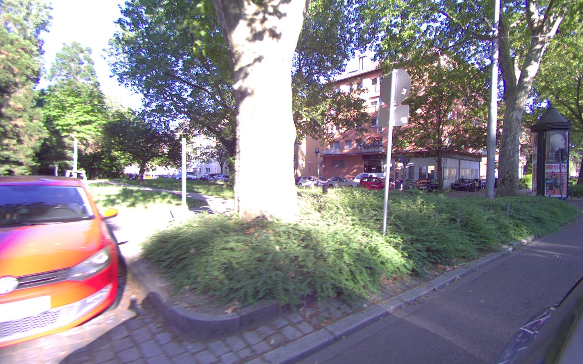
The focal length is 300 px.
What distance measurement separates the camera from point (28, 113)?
86.7 feet

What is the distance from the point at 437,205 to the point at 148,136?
37.1 m

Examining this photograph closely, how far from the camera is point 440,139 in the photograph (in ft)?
96.8

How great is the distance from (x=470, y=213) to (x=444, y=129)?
33272 millimetres

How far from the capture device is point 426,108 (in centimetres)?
3075

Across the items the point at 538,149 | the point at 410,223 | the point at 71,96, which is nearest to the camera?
the point at 410,223

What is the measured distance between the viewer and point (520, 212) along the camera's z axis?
9.20m

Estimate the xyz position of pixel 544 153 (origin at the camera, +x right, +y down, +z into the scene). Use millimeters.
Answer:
(13672, -1294, 16014)

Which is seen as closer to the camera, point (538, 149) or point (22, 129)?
point (538, 149)

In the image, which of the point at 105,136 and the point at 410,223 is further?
the point at 105,136

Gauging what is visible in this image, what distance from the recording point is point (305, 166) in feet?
182

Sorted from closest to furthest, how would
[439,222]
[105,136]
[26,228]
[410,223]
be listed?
[26,228]
[410,223]
[439,222]
[105,136]

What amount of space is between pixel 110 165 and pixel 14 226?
54507mm

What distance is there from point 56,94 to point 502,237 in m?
17.5

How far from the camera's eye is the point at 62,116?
13839mm

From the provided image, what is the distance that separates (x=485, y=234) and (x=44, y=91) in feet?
52.6

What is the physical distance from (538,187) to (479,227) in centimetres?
1320

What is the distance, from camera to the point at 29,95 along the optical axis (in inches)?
1020

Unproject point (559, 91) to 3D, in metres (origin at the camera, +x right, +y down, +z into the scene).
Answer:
(27.11, -8.35, 30.08)

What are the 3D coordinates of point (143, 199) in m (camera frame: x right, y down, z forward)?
(-6.08, 0.84, 12.70)

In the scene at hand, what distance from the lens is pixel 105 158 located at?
158 ft

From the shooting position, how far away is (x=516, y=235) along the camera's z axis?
303 inches

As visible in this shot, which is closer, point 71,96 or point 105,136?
point 71,96
